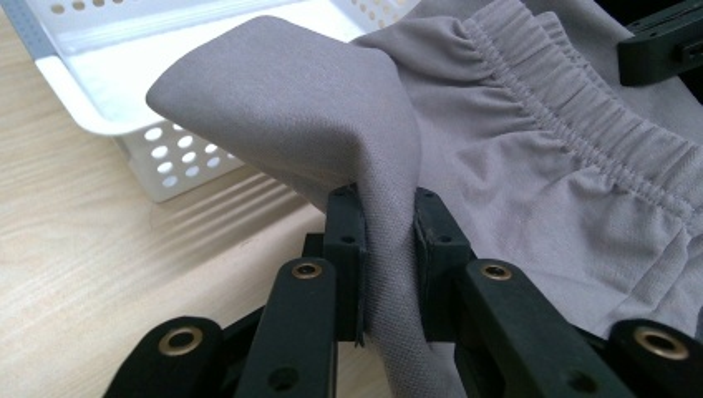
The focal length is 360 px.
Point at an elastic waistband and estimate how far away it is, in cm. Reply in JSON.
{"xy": [650, 161], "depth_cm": 17.3}
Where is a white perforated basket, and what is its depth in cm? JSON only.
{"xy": [103, 45], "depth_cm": 30.4}
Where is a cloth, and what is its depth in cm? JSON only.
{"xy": [460, 106], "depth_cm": 18.9}
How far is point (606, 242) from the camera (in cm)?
17.1
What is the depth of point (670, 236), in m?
0.167
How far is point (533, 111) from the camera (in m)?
0.184
